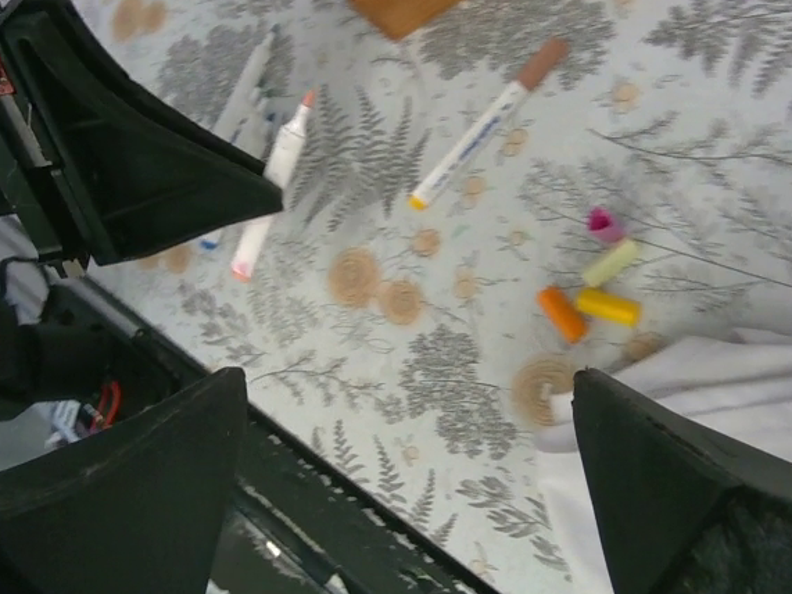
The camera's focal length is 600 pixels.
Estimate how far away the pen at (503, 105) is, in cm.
32.8
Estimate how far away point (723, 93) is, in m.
0.288
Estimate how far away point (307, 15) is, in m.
0.430
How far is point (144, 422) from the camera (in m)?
0.103
